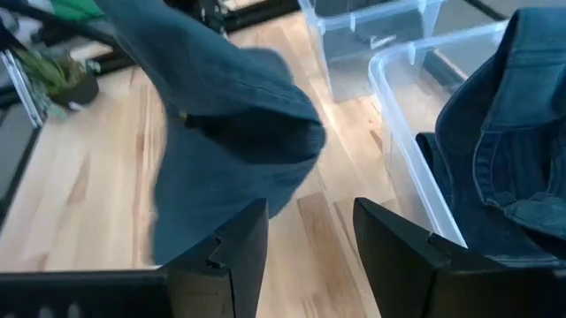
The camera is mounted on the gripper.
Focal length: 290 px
Prompt: Determine the lateral and vertical displacement of the end effector required to align it with the grey cloth at x=242, y=151 in the gripper frame.
Response: Left by 0.038 meters and up by 0.001 meters

Prompt: How far does the camera sit from the grey cloth at x=242, y=151?
Response: Approx. 0.167 meters

